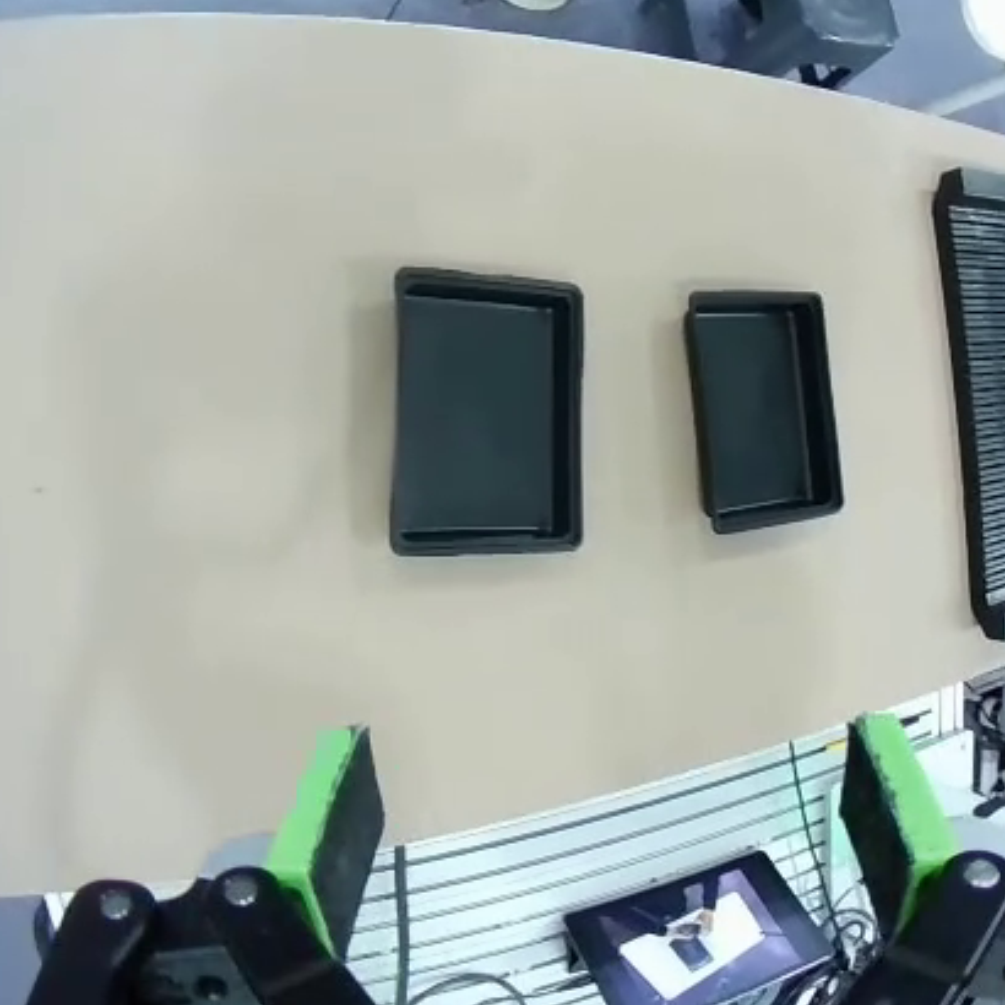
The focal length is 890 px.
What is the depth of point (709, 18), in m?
1.721
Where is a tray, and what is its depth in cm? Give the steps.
Location: (489, 462)
Edge pixels: (486, 278), (486, 552)
Size in the image = 552 - 278 = 274 px
Physical size ≈ 18.8 cm
Distance from the camera = focal length × physical size / size in the image = 890 × 18.8 / 274 = 61.1 cm
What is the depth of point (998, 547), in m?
0.856
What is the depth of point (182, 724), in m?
0.521
